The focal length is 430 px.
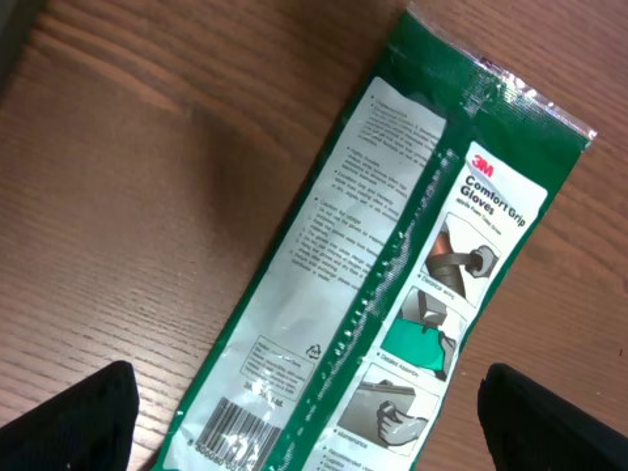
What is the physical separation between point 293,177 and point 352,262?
0.06m

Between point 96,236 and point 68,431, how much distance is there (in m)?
0.17

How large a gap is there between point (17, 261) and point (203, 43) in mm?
150

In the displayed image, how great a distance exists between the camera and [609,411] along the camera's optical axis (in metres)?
0.29

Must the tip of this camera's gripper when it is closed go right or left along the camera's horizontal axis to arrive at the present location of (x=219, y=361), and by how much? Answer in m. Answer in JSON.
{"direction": "left", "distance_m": 0.047}

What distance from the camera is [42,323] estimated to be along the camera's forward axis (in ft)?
0.70

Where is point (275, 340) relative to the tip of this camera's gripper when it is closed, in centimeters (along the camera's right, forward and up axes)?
(-1.8, 12.8, -2.2)

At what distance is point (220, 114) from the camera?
233 millimetres

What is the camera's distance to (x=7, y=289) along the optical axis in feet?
0.69

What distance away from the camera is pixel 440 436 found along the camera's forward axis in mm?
261

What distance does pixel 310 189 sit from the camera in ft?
0.76

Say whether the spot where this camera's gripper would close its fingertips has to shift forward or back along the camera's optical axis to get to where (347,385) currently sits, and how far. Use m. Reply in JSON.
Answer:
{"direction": "forward", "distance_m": 0.133}

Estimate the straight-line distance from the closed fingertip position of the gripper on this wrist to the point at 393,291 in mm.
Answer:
145

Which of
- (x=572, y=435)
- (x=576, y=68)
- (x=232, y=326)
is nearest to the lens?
(x=572, y=435)

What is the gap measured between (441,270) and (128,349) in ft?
0.58

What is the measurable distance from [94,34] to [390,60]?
6.38 inches

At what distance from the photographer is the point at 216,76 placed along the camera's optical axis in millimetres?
233

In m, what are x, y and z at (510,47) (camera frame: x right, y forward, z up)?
(0.126, 0.272, 0.120)

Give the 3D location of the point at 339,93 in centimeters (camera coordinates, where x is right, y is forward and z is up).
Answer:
(1.5, 24.8, 8.3)

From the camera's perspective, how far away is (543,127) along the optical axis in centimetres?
25.9

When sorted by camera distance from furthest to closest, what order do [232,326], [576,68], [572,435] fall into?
[576,68] → [232,326] → [572,435]

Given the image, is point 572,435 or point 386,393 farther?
point 386,393

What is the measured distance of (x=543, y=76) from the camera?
27.7cm

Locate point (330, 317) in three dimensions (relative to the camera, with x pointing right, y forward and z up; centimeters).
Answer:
(0.9, 22.7, -4.4)

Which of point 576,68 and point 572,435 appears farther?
point 576,68

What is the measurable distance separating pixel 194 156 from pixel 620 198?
280 mm

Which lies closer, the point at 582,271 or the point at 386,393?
the point at 386,393
